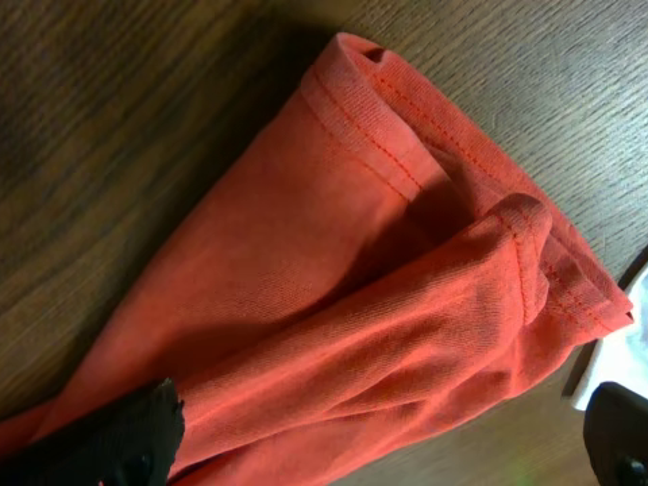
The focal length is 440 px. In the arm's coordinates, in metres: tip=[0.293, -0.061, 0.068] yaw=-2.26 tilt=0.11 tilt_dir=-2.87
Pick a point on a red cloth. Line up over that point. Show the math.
Red cloth: pixel (377, 285)
Going straight down, the gripper lands at: (368, 264)
Offset right in the picture ≈ 0.002 m
Offset up in the picture ≈ -0.004 m
Picture right, in the arm's axes = (cos(yaw), sin(yaw)) = (cos(-2.26), sin(-2.26)) = (-0.636, -0.772)
Picture up, in the arm's axes = (-sin(yaw), cos(yaw)) = (0.772, -0.636)
Move = offset right * picture right + offset up * picture up = 0.002 * (-0.636, -0.772) + (-0.004) * (0.772, -0.636) = (-0.004, 0.001) m
Goal = tip + move = (0.293, -0.061) + (-0.004, 0.001) = (0.289, -0.060) m
Distance to move = sqrt((-0.004)^2 + 0.001^2) = 0.004 m
Lined up to begin with (within 0.02 m)? 0.004 < 0.02, so yes
